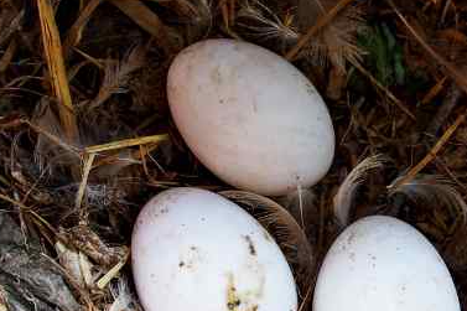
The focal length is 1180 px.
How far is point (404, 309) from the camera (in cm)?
35.1
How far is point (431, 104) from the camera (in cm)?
40.2
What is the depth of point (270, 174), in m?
0.371
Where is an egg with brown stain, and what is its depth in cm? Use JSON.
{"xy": [213, 283], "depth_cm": 35.0}
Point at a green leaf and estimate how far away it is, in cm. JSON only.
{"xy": [383, 55], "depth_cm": 39.7}
